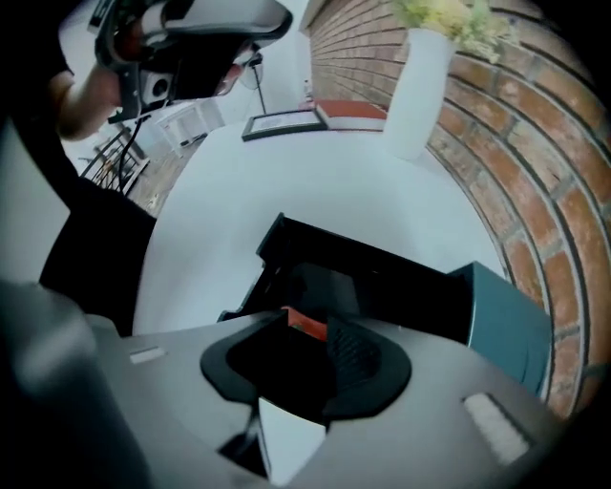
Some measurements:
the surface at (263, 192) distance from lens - 0.198 metres
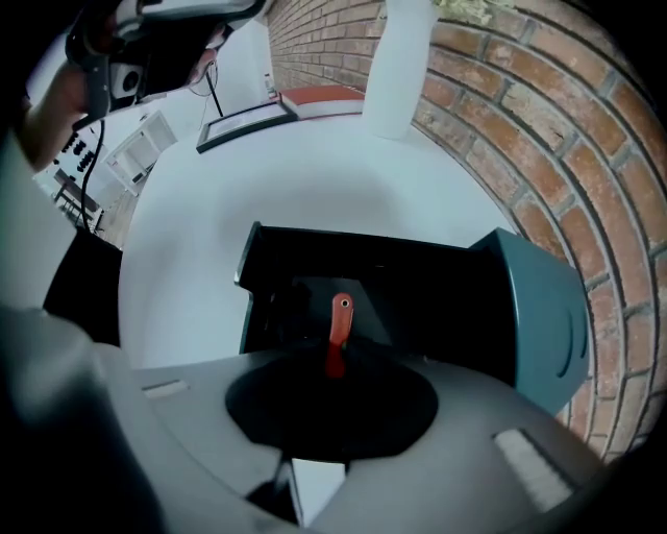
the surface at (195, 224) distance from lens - 0.144 metres
